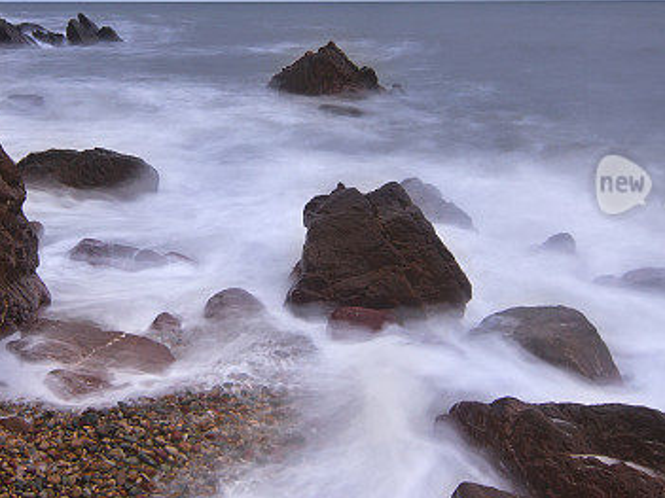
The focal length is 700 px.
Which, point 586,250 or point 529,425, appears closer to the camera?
point 529,425

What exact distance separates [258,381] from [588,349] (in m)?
3.18

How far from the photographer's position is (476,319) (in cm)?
802

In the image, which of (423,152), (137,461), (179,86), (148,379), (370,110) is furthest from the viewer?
(179,86)

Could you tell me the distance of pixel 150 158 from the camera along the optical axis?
14.9 meters

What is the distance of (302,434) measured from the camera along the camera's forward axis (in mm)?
5371

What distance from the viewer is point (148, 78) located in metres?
28.1

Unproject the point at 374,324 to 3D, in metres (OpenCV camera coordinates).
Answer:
(0.38, 0.73, 7.14)

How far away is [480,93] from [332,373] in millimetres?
23192

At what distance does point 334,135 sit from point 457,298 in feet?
37.1

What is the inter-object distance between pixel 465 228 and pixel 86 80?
1941cm

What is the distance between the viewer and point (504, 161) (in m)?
16.8

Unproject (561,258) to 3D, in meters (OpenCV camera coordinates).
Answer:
(3.18, 0.09, 10.36)

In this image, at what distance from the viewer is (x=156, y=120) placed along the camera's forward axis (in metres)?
19.3

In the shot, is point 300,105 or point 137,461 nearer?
point 137,461

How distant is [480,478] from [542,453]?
1.54 ft

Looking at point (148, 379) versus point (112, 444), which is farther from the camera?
point (148, 379)

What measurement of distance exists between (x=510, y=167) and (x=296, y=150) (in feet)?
16.1

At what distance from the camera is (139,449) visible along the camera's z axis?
4.71 metres

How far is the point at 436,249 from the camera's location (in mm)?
7932

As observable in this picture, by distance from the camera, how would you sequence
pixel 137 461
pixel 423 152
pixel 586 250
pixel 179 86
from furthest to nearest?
pixel 179 86 → pixel 423 152 → pixel 586 250 → pixel 137 461

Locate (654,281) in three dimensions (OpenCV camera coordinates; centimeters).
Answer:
(405, 36, 951)

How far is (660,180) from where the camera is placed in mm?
16296
